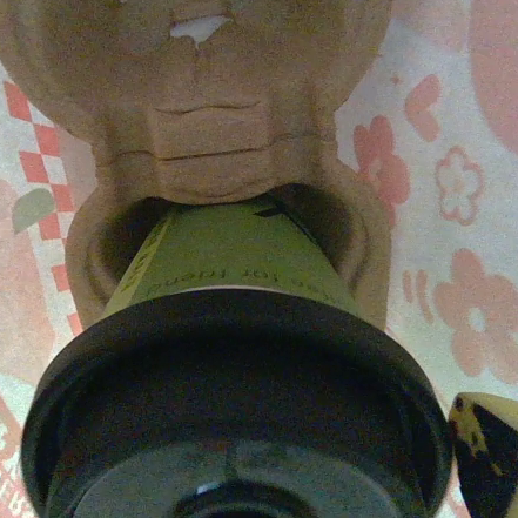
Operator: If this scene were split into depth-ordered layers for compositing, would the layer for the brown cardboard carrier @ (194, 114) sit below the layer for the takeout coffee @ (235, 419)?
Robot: yes
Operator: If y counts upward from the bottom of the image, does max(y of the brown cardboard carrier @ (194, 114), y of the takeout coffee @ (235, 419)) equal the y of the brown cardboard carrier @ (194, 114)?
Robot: yes
